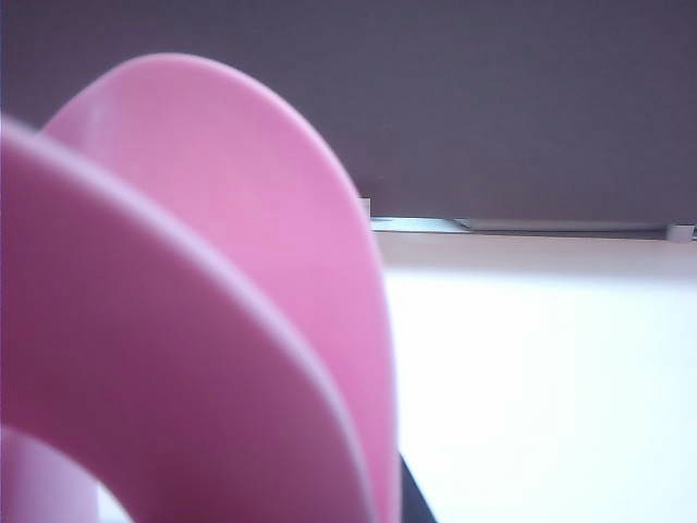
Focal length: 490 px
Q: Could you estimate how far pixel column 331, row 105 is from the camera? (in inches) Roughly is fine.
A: 21 inches
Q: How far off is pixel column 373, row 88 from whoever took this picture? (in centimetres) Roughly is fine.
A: 51 centimetres
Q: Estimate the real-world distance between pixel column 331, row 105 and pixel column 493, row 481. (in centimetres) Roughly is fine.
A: 40 centimetres
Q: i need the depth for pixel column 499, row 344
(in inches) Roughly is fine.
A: 15 inches
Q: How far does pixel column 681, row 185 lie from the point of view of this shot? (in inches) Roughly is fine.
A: 20 inches
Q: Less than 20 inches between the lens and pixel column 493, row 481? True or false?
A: true
